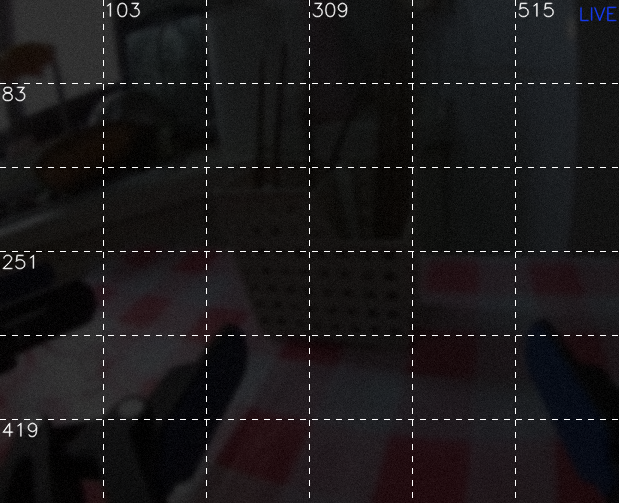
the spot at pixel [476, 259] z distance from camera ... 41.5 centimetres.
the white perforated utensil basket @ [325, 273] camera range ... 30.0 centimetres.
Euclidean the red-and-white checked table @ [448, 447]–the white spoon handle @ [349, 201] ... 21.3 centimetres.
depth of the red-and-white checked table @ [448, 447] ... 22.6 centimetres.
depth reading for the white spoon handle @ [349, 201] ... 33.2 centimetres.
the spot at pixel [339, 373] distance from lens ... 30.9 centimetres.
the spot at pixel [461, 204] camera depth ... 69.7 centimetres.
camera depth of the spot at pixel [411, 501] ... 19.7 centimetres.
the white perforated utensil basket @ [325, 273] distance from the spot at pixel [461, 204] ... 49.5 centimetres.
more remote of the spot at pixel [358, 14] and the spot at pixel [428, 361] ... The spot at pixel [358, 14].
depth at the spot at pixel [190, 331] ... 39.5 centimetres.
